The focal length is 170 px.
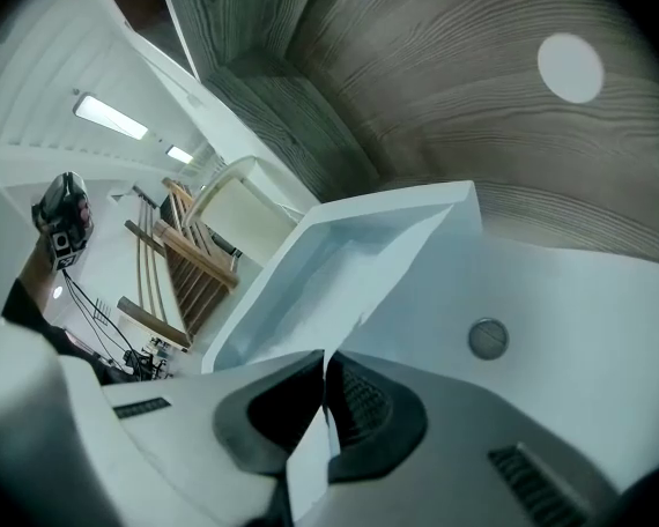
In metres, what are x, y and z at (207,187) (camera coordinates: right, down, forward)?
(-0.509, -0.317, 0.602)

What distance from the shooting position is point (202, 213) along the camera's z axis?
67.9cm

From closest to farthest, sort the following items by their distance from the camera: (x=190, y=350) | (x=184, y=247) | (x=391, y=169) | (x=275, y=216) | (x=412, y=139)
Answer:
(x=412, y=139)
(x=391, y=169)
(x=275, y=216)
(x=184, y=247)
(x=190, y=350)

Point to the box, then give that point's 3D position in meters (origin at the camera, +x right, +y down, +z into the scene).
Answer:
(287, 259), at (-0.055, -0.005, 0.224)

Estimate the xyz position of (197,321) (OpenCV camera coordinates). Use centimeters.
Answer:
(-187.9, 84.4, 205.4)

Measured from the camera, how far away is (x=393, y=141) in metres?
0.222

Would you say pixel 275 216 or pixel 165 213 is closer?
pixel 275 216

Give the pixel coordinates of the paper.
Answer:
(306, 472)

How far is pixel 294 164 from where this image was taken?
0.845ft

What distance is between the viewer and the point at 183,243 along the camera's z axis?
1598 mm

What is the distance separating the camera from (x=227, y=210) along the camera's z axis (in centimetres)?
71.3

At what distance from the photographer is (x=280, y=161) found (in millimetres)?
249

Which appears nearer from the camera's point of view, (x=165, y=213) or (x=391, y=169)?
(x=391, y=169)

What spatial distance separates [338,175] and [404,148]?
0.118 m

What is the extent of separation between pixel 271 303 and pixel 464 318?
0.206 meters

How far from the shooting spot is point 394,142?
223 mm

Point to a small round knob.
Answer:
(486, 338)

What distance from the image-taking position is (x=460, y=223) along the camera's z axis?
113 mm

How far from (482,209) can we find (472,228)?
65 mm

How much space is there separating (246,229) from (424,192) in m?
0.828
